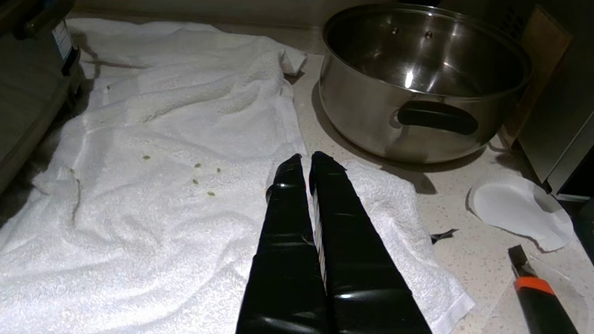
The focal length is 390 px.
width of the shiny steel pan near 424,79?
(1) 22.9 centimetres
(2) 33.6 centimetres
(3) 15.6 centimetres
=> (1) 22.9 centimetres
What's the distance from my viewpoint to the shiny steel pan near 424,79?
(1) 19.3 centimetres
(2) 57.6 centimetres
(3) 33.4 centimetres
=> (2) 57.6 centimetres
